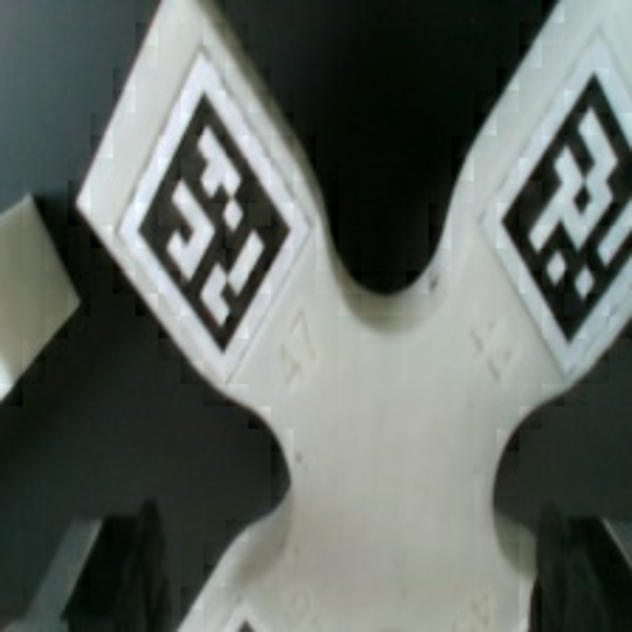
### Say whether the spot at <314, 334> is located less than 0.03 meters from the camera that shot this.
no

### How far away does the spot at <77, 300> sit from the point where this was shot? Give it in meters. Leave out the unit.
0.13

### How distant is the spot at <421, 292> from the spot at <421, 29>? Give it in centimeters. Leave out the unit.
4

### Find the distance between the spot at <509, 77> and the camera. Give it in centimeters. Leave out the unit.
11

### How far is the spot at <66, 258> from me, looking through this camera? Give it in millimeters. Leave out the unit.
125

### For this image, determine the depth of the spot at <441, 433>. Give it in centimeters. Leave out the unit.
9

